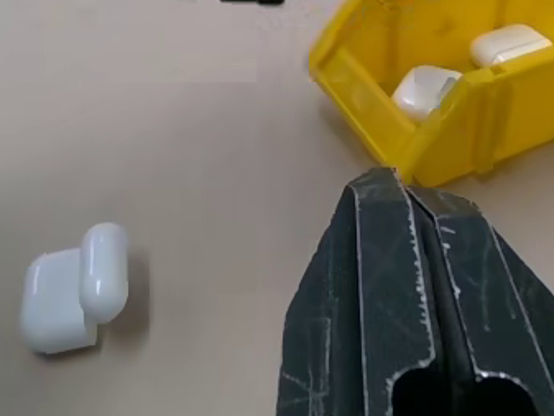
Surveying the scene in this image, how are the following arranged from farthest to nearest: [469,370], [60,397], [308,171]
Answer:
1. [308,171]
2. [60,397]
3. [469,370]

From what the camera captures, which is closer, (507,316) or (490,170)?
(507,316)

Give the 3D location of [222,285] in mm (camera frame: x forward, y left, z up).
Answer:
(325, 25, -37)

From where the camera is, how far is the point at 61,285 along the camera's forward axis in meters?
0.324

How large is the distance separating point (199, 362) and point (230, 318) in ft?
0.083

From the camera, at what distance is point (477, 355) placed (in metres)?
0.059

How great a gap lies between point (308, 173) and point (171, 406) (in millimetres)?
146

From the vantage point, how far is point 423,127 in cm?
31.5

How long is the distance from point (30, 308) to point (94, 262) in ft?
0.114

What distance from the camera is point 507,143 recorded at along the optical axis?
1.141 ft

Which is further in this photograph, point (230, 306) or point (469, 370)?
point (230, 306)

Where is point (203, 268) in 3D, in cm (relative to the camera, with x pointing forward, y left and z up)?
(33.3, 3.6, -3.0)

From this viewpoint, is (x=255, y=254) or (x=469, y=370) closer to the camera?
(x=469, y=370)

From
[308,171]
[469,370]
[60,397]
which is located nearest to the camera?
[469,370]

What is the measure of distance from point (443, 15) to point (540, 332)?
350 millimetres

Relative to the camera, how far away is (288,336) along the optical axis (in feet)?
0.217

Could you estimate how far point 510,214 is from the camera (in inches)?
13.26

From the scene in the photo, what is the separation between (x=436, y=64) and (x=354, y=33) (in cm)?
6.5

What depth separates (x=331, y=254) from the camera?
7.3 cm

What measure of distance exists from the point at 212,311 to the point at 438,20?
0.216 metres

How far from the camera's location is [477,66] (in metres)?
0.399

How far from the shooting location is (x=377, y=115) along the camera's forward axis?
1.121 feet

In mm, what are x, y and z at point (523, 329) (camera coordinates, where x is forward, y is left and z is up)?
(62, -24, -12)
